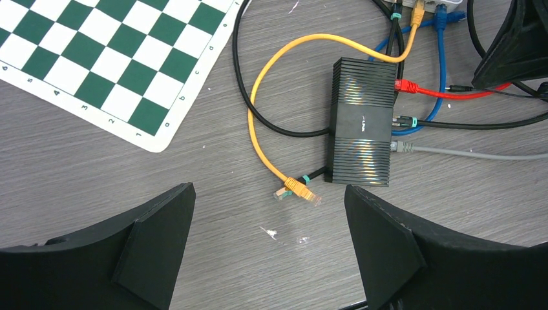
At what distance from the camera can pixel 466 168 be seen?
0.34 metres

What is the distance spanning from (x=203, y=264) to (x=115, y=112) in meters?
0.21

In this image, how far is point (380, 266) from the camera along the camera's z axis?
0.10 metres

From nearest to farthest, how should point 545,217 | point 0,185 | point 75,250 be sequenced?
point 75,250 → point 0,185 → point 545,217

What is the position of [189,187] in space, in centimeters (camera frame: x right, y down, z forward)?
(-4.4, 1.7, 14.6)

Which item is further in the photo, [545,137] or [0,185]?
[545,137]

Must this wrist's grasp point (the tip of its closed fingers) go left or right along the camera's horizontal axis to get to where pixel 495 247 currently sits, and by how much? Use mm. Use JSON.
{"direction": "right", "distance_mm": 56}

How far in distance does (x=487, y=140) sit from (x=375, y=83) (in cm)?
17.5

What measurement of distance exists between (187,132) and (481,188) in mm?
365

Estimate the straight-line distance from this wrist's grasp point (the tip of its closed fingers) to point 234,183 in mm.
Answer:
182

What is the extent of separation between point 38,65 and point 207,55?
0.20 meters

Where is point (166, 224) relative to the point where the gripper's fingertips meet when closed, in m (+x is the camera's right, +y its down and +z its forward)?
(-0.040, 0.009, -0.038)

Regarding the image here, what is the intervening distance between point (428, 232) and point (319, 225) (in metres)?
0.25

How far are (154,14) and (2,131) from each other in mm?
225

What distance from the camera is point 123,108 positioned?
332 mm

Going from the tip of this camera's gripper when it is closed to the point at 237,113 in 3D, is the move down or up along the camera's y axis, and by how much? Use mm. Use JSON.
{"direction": "up", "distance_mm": 69}

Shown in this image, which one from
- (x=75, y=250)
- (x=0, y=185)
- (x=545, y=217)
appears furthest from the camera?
(x=545, y=217)

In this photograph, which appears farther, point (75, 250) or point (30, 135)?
point (30, 135)

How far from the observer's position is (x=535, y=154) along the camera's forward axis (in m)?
0.35

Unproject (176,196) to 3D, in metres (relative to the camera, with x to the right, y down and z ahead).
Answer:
(-0.043, 0.018, 0.122)

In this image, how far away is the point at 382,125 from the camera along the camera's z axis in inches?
12.12

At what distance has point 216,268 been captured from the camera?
0.31 metres

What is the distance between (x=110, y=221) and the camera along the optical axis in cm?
9.3

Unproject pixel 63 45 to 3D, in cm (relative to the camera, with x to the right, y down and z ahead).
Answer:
(-26.1, -13.6, 34.1)

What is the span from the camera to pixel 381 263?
0.10 metres

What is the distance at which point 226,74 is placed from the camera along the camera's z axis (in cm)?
34.8
